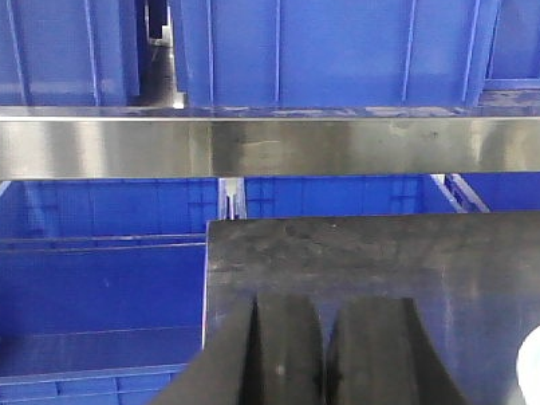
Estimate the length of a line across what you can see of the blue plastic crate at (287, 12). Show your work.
True size ≈ 32.1 cm
Edges: (172, 10), (494, 17)
Size in pixels = √((494 − 172)² + (17 − 10)²) = 322 px
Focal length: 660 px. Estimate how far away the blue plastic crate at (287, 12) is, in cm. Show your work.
Distance from the camera = focal length × true size ÷ size in pixels = 660 × 32.1 ÷ 322 = 65.8 cm
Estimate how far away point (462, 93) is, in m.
0.69
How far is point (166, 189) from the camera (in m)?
1.39
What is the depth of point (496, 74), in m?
0.80
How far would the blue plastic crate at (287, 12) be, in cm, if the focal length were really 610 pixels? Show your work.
Distance from the camera = focal length × true size ÷ size in pixels = 610 × 32.1 ÷ 322 = 60.8 cm
